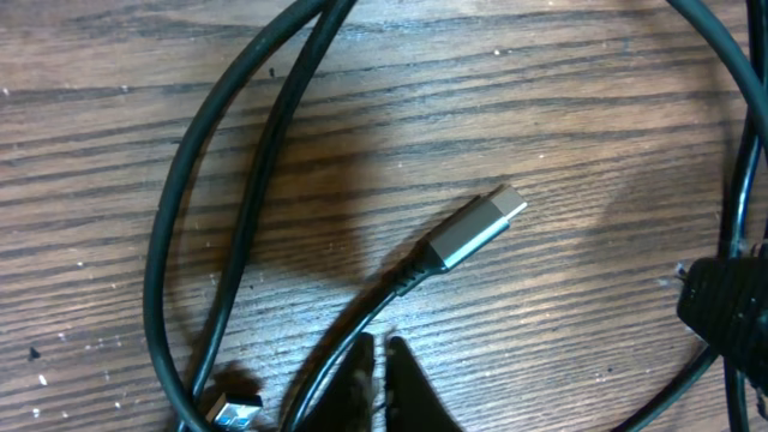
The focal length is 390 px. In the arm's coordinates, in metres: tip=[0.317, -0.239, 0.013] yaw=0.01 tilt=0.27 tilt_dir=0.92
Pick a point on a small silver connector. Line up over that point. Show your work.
Small silver connector: pixel (478, 222)
Spot straight below the gripper: (370, 316)
Error right in the image: about 0.028 m
Error up in the image: about 0.029 m
Image right, in the arm's axes = (cos(yaw), sin(yaw)) = (cos(0.01), sin(0.01)) = (1.000, 0.010)
Image up, in the arm's axes = (-sin(yaw), cos(yaw)) = (-0.010, 1.000)
Move = error right * image right + error up * image up = 0.028 * (1.000, 0.010) + 0.029 * (-0.010, 1.000) = (0.028, 0.029) m
Target = tip + move = (0.317, -0.239) + (0.028, 0.029) = (0.345, -0.210) m
Length of the move = sqrt(0.028^2 + 0.029^2) = 0.040 m
Lined up before the move (within 0.02 m)? 0.040 >= 0.02, so no
